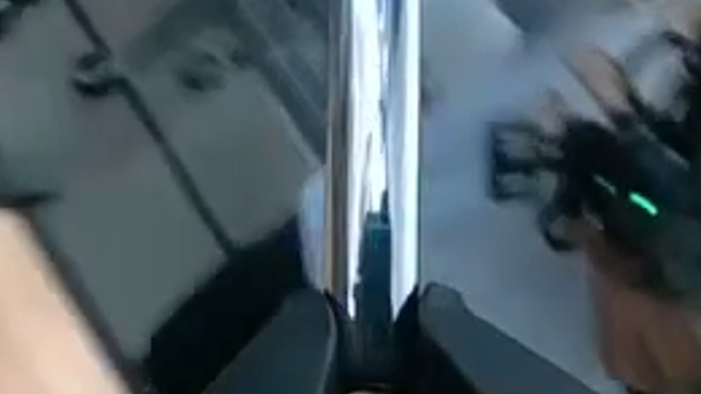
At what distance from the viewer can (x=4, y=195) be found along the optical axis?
421 millimetres

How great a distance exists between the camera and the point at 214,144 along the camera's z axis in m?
2.312

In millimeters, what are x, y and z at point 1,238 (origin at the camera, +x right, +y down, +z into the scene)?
(-170, 20, 413)

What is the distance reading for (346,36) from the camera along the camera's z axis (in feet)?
0.335

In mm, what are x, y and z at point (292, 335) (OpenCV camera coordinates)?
(-6, 14, 91)

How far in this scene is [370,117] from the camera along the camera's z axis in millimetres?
101

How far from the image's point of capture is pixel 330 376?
0.086 meters

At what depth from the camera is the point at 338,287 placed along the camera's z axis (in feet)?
0.318

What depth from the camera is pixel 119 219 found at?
6.237 feet

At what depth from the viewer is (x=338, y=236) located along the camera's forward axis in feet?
0.327

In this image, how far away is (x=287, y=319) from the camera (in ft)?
0.315
